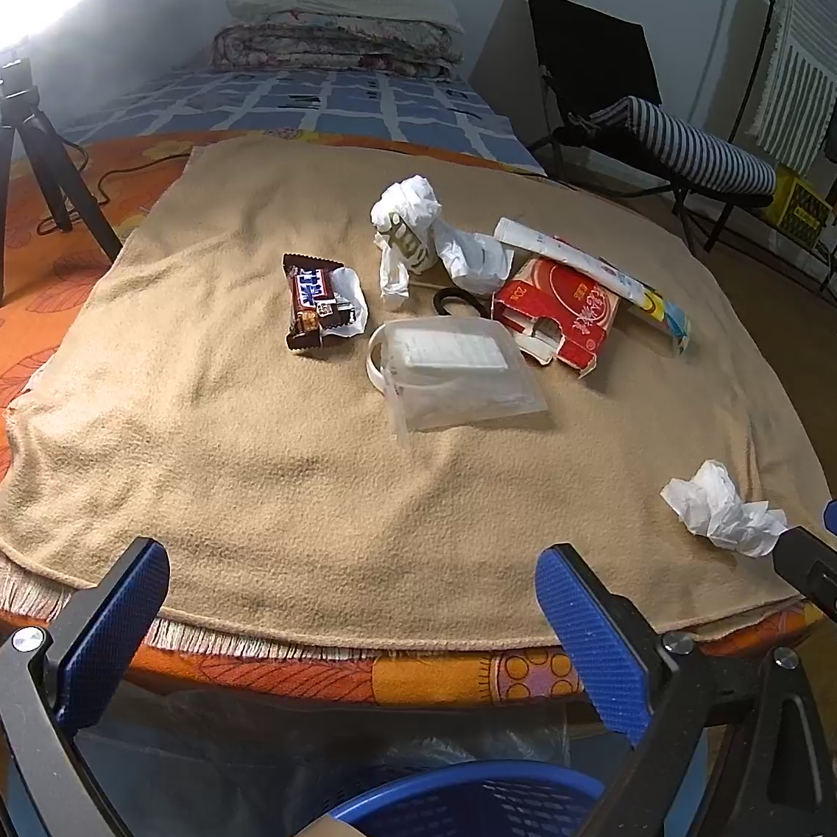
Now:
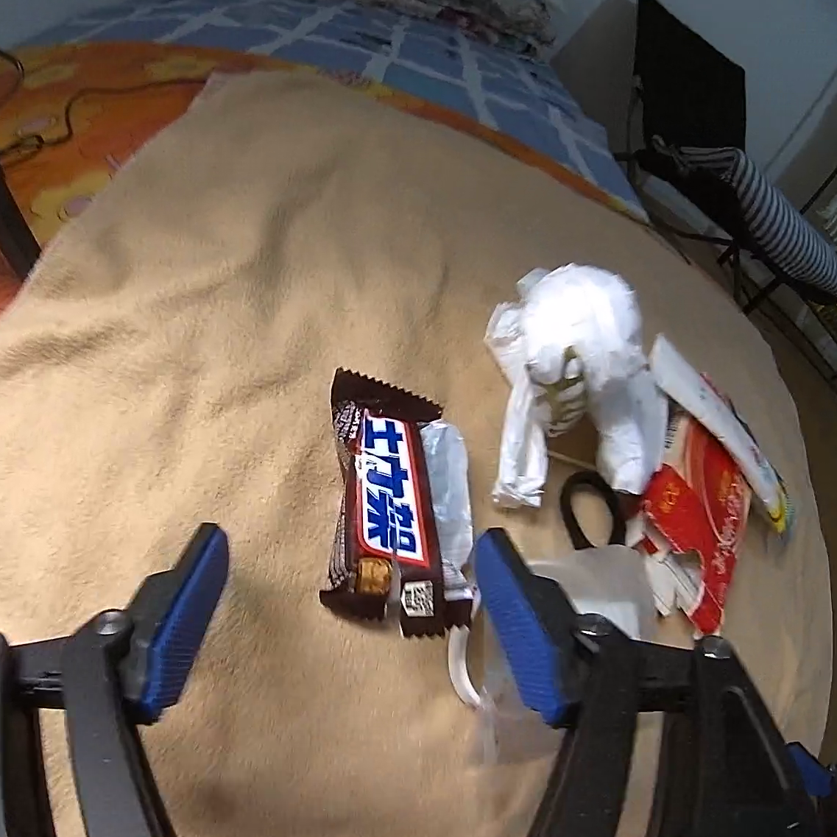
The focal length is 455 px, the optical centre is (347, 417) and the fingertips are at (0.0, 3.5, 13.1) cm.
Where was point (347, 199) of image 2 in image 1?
[289, 198]
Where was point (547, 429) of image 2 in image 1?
[408, 265]
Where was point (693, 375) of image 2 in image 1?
[535, 233]
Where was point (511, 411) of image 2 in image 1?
[383, 258]
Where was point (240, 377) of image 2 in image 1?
[239, 276]
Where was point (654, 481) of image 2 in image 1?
[504, 287]
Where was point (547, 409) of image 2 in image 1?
[396, 247]
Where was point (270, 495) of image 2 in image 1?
[259, 312]
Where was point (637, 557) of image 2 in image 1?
[497, 325]
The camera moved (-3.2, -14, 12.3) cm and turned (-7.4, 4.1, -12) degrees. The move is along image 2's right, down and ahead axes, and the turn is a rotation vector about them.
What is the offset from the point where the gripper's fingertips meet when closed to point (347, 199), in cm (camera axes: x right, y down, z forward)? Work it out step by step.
Match in image 1: (289, 198)
Lens distortion: too large to triangulate
Estimated depth ≈ 22.5 cm
Right of the camera ≈ 0.0 cm
Down from the camera ≈ -11.7 cm
From the fingertips = (right, down, depth) - fingertips = (0.0, -11.7, 22.5) - (0.0, 3.5, 13.1) = (0.0, -15.2, 9.4) cm
Is that point where the fingertips would close? no
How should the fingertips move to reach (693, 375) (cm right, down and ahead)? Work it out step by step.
Match in image 1: (535, 233)
Lens distortion: too large to triangulate
Estimated depth ≈ 20.0 cm
Right of the camera ≈ 19.4 cm
Down from the camera ≈ -2.3 cm
From the fingertips = (right, down, depth) - fingertips = (19.4, -2.3, 20.0) - (0.0, 3.5, 13.1) = (19.4, -5.8, 6.9) cm
Is that point where the fingertips would close? no
